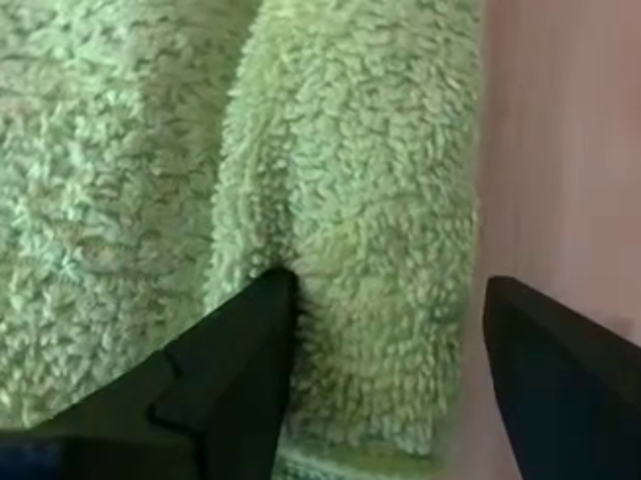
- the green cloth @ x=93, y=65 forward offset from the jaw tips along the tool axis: 0.8 centimeters.
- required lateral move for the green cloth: Left.
